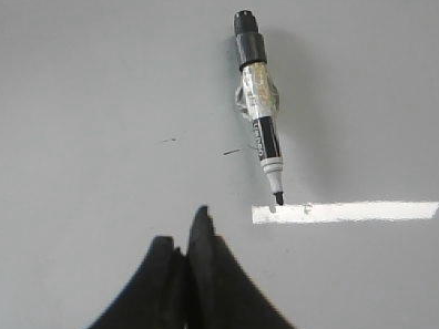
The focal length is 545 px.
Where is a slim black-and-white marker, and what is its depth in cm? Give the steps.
Position in the image: (258, 108)
Edge pixels: (239, 109), (279, 107)
Span in pixels = √((279 − 239)² + (109 − 107)²) = 40 px
Real span ≈ 2.7 cm
Distance = focal length × real span / span in pixels = 545 × 2.7 / 40 = 36.8 cm
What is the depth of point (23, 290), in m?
0.364
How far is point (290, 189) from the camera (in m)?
0.373
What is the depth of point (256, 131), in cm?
35.8
